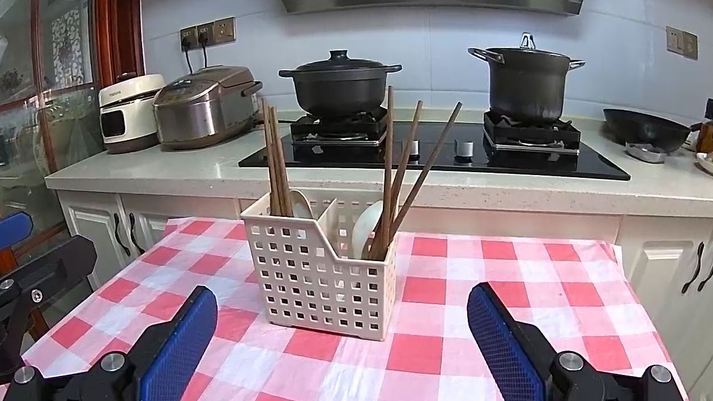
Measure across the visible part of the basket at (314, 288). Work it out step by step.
Actual span ≈ 15.9 cm
Edge pixels: (318, 190), (318, 329)
Apparent span = 329 - 190 = 139 px
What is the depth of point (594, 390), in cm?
5.9
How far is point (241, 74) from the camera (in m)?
0.97
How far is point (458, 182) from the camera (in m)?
0.54
